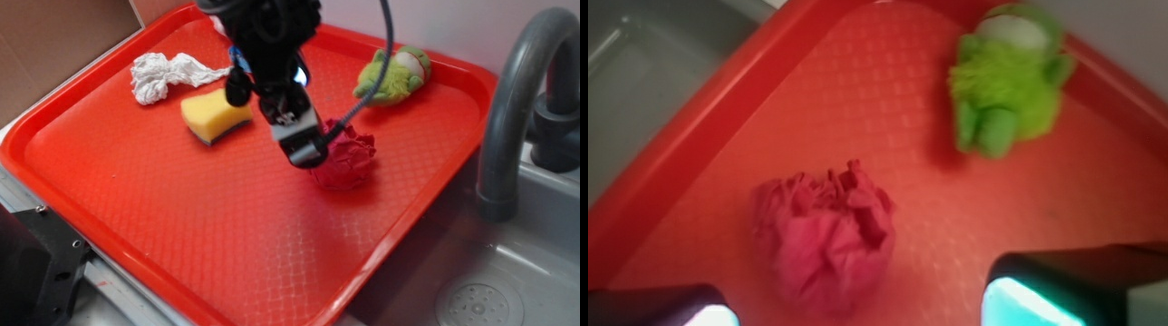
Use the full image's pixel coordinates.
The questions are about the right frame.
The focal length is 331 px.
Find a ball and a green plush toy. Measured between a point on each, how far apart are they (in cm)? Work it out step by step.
Ball: pixel (825, 242), depth ≈ 8.7 cm
Green plush toy: pixel (1007, 83), depth ≈ 11.8 cm
Difference in the image plane ≈ 8.0 cm
Depth difference = 11.8 − 8.7 = 3.1 cm
Distance = √(difference in the image plane² + depth difference²) = √(8.0² + 3.1²) = 8.6 cm
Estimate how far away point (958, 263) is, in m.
0.126
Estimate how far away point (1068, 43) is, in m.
0.144
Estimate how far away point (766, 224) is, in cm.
9.1
